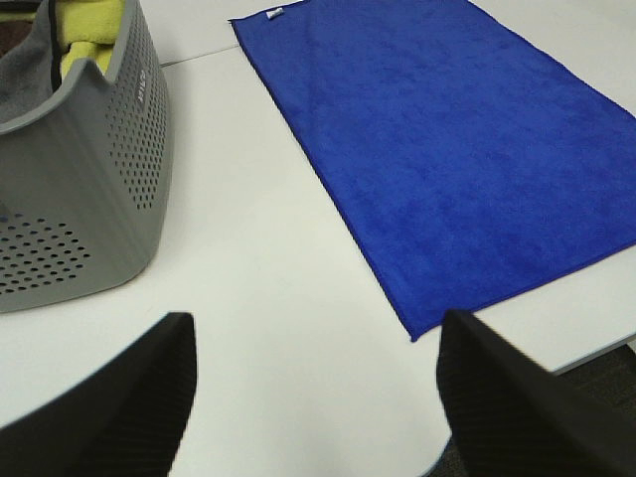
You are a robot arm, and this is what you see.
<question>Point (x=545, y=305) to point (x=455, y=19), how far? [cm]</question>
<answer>45.1 cm</answer>
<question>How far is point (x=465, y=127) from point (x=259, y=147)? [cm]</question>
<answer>22.8 cm</answer>
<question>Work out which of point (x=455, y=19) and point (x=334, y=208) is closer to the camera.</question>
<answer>Point (x=334, y=208)</answer>
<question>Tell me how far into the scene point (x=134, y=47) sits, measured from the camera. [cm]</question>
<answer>46.4 cm</answer>
